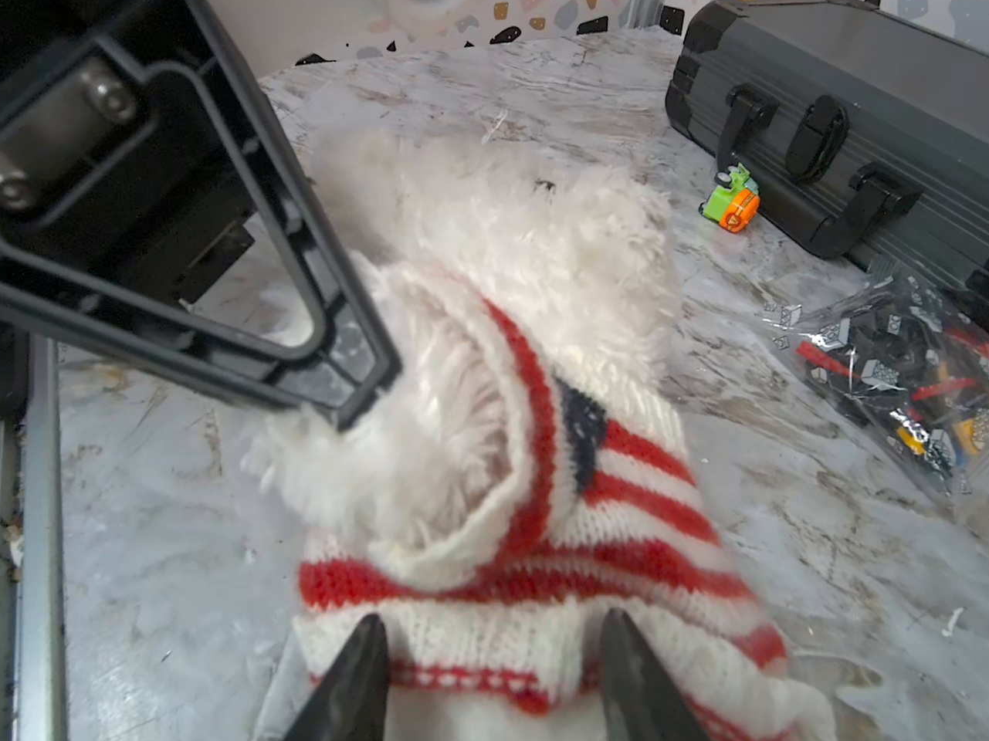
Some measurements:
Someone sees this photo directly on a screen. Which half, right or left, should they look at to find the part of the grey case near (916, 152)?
right
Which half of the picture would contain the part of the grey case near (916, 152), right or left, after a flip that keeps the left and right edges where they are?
right
